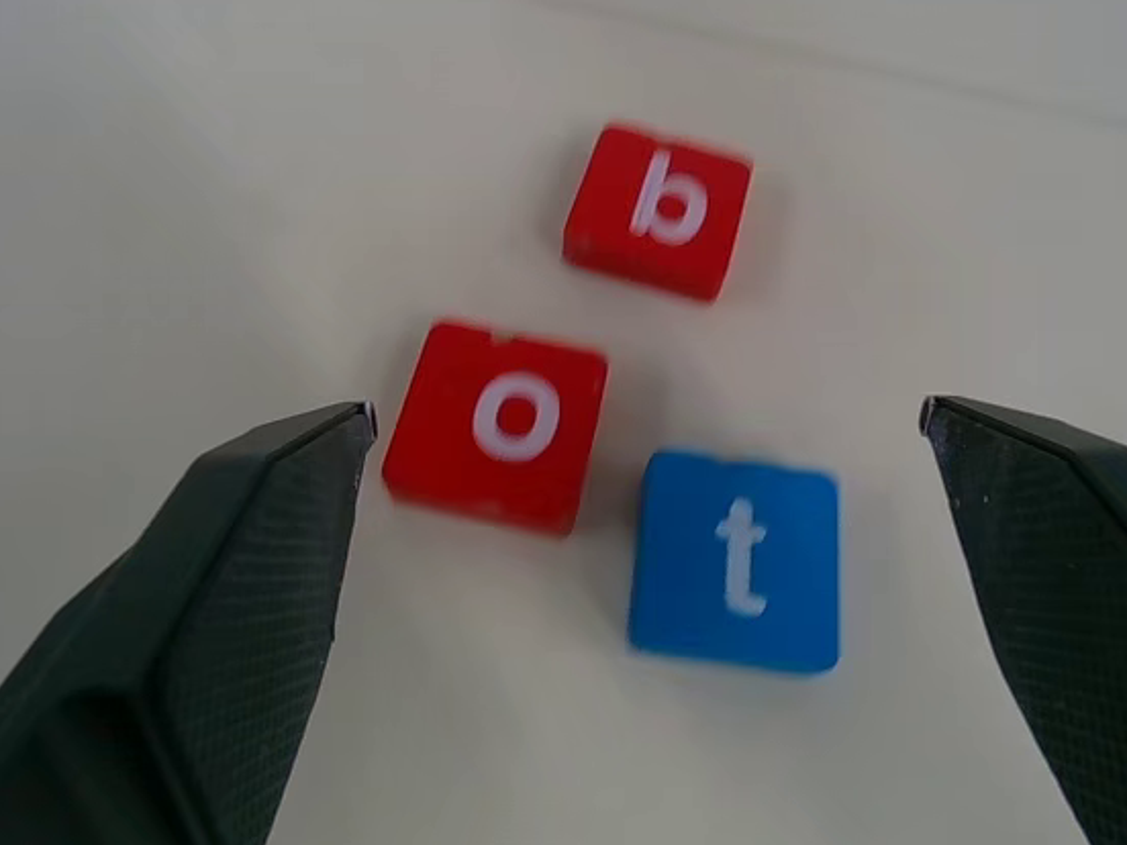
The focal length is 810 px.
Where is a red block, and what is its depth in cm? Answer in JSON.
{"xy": [495, 429], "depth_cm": 13.3}
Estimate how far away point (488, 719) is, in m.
0.125
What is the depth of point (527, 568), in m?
0.138
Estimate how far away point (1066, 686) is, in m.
0.073
